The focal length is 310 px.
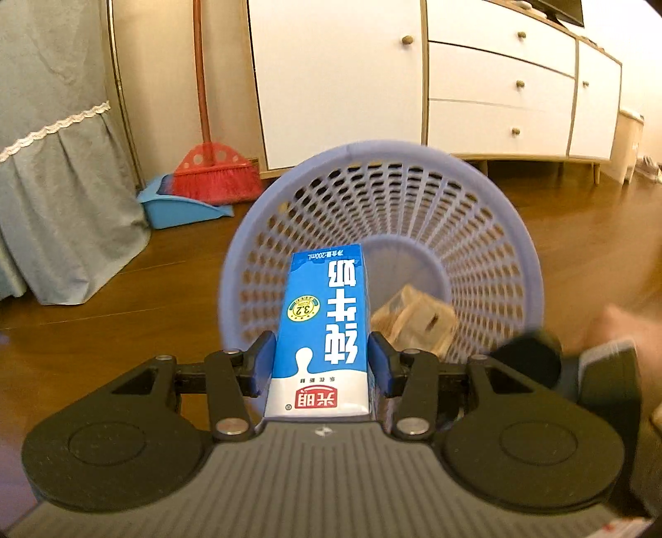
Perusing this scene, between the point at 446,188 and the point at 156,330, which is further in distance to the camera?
the point at 156,330

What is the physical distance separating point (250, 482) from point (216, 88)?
33.28 inches

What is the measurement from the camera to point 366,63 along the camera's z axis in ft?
1.721

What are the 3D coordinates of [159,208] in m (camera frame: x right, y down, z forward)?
(-0.403, -0.124, 0.685)

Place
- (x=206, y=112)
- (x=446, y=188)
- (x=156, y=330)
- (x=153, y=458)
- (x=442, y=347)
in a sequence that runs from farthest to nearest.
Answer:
(x=206, y=112)
(x=156, y=330)
(x=442, y=347)
(x=446, y=188)
(x=153, y=458)

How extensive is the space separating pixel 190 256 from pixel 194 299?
14.6 cm

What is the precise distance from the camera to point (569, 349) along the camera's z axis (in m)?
0.332

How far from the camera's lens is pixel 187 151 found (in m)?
0.776

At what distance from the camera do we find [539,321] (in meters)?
0.172

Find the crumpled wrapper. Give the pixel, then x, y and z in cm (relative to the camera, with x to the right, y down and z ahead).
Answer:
(418, 325), at (9.3, 6.4, 27.8)

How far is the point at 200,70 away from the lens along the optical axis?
620mm

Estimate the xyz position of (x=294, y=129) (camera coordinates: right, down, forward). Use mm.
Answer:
(-54, -259, 578)

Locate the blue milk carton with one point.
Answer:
(325,323)

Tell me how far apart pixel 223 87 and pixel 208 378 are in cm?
80.7

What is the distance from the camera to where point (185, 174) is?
76.0 centimetres

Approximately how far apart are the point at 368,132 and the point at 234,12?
0.483m

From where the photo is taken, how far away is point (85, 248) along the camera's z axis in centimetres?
51.7

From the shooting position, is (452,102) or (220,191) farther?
(220,191)

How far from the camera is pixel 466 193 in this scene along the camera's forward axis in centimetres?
19.9
